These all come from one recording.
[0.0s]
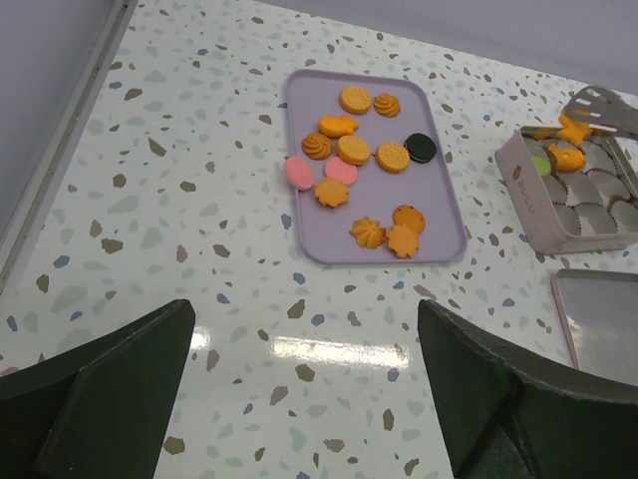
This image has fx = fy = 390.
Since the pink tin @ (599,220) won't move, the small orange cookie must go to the right in the image to meet it.
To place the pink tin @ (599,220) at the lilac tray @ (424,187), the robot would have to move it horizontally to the left in the image.
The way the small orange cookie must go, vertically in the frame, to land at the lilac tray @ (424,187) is down.
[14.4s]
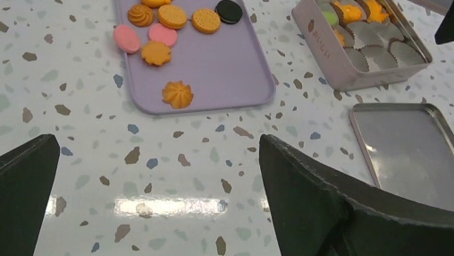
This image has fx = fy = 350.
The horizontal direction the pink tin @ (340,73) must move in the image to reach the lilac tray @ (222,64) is left.
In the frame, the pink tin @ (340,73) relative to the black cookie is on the right.
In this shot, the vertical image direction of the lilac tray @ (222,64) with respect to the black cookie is down.
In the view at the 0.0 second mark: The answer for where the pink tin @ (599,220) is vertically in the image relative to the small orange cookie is down.
